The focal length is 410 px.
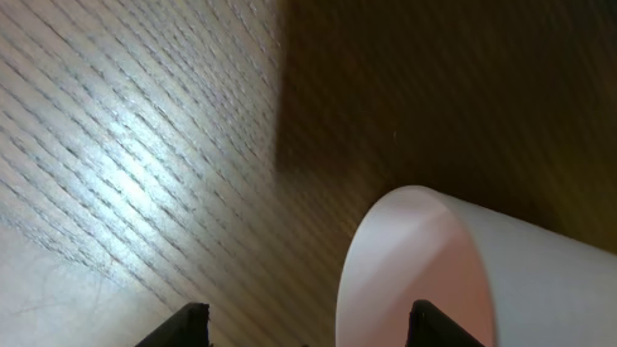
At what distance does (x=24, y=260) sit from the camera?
0.14 metres

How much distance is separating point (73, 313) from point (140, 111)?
88 mm

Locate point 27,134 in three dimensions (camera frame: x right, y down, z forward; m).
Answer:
(-0.086, -0.012, 0.122)

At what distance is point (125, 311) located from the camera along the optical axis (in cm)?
15.5

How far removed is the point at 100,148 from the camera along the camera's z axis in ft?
0.41

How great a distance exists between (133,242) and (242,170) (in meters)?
0.05

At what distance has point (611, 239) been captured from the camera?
15.8 centimetres

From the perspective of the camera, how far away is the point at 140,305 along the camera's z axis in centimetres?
15.4

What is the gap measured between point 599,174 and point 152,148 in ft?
0.50

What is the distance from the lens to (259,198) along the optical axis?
0.454 ft

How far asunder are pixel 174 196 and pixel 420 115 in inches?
3.31

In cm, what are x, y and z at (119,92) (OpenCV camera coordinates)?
(-5.6, -2.4, 11.9)

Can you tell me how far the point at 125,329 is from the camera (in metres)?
0.16

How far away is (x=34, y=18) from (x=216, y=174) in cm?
6.6

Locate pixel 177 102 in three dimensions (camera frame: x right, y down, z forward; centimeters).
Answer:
(-3.9, -2.1, 12.2)

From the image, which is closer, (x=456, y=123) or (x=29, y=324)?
(x=456, y=123)

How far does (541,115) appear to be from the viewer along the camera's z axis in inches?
5.25

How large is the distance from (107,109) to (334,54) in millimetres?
69

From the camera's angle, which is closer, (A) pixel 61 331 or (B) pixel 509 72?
(B) pixel 509 72

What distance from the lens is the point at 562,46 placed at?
0.12m
